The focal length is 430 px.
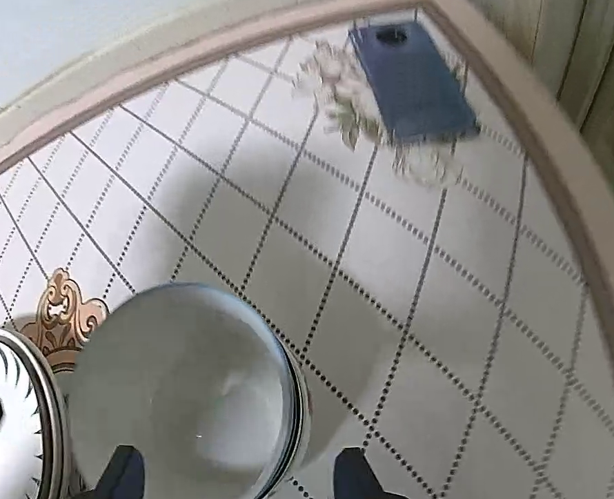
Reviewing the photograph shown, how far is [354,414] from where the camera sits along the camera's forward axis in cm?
23.8

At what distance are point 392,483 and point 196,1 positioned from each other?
0.471 metres

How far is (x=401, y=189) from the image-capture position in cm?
29.5

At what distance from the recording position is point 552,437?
0.685 feet

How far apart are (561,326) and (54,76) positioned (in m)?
0.541

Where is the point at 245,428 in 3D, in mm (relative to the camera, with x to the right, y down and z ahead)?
(-34, 101, 225)

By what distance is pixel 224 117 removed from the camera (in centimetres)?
35.9

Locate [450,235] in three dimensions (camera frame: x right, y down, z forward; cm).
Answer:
(9.6, -1.2, 27.4)

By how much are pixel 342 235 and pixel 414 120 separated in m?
0.115

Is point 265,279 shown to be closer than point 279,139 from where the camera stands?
Yes

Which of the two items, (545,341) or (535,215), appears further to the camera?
(535,215)

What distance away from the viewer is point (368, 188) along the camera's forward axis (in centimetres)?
30.0

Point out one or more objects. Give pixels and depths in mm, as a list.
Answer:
- blue phone (413,85): 332 mm

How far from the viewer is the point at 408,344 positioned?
0.249 metres

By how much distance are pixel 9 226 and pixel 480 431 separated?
0.469 metres

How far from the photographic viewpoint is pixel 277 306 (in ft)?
0.906

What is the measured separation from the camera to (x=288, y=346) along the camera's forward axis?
0.263 m

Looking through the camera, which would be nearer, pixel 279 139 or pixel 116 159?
pixel 279 139
